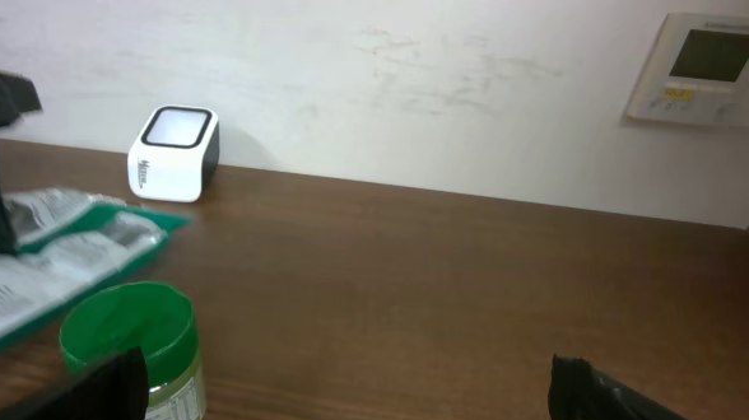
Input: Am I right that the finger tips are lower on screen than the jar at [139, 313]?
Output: Yes.
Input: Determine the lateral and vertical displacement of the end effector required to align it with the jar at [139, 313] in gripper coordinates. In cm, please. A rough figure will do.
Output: You'd move 11 centimetres left and 7 centimetres down.
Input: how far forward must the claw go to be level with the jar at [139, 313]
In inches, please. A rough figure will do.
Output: About 4 inches along the axis.
